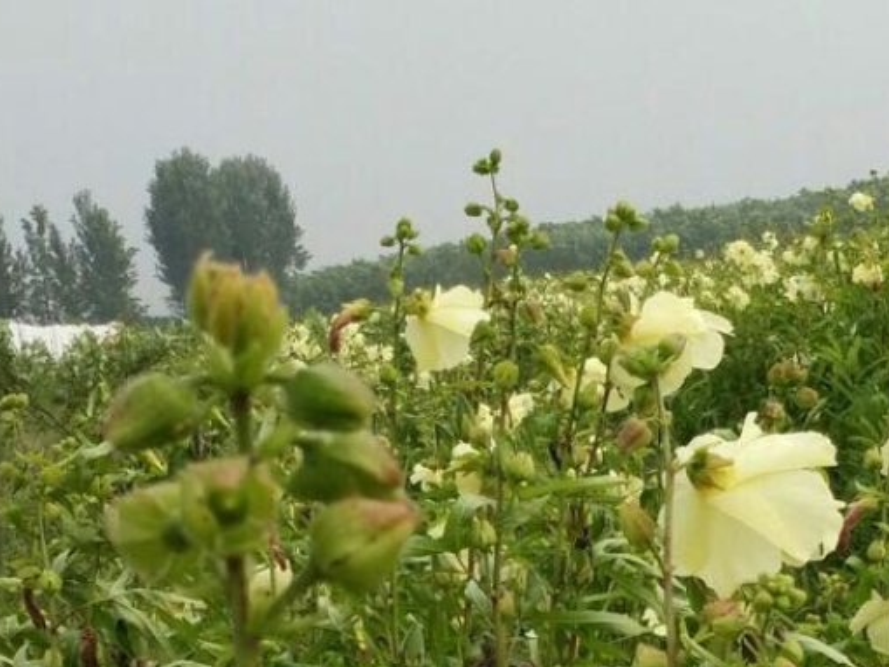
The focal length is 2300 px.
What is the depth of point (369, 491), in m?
0.925
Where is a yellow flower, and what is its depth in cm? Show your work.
Pixel: (751, 505)
Endpoints: (671, 550), (833, 460)
Apparent size = sqrt((833 - 671)^2 + (550 - 460)^2) = 185 px
Physical size ≈ 11.7 cm
Distance = focal length * physical size / apparent size = 2300 * 11.7 / 185 = 145.5 cm
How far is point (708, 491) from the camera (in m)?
1.452
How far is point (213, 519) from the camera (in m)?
0.881
